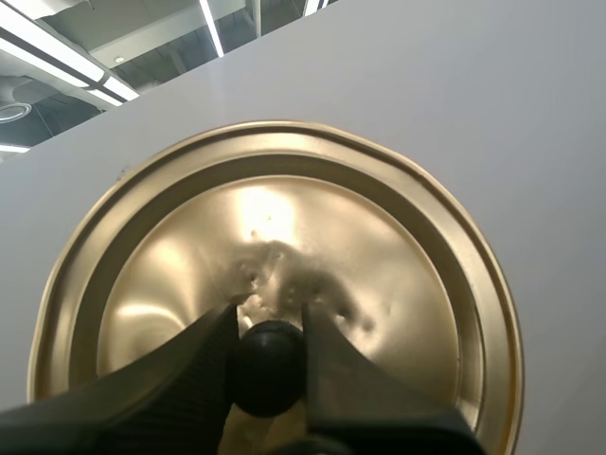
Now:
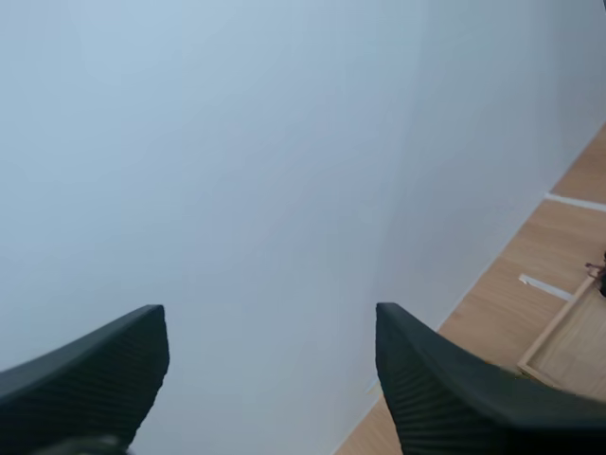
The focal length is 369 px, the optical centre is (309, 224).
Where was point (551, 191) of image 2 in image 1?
out of view
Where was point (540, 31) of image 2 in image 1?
out of view
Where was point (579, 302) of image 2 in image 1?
out of view
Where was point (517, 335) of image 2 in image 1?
out of view
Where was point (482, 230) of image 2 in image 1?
out of view
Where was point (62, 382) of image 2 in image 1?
on the gripper
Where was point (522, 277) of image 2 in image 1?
out of view
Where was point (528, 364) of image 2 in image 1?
out of view
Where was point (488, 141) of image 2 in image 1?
out of view
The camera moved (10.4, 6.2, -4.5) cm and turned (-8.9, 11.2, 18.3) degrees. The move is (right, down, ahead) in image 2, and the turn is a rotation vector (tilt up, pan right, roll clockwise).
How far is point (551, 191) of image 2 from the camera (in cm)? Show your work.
In image 1: out of view, so can't triangulate
Estimated depth ~ 67.6 cm
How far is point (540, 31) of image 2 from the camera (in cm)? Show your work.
In image 1: out of view, so can't triangulate
Estimated depth ~ 56.6 cm
